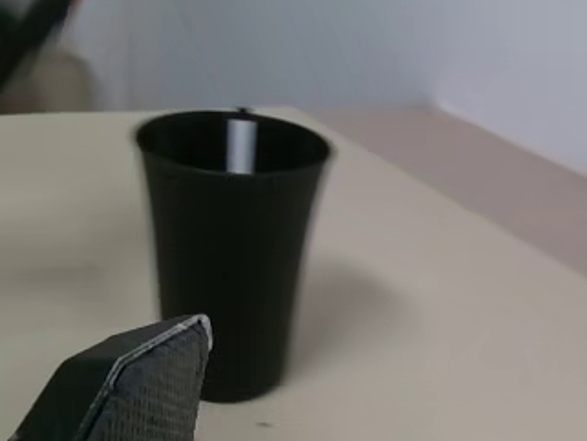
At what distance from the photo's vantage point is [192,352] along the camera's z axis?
0.321ft

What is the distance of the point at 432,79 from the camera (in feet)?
2.788

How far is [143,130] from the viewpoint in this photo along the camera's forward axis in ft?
0.993

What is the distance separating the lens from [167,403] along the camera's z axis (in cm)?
8.7

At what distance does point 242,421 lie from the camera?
1.038 ft

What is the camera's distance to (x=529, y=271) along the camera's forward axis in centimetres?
49.0

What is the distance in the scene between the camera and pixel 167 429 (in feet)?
0.283
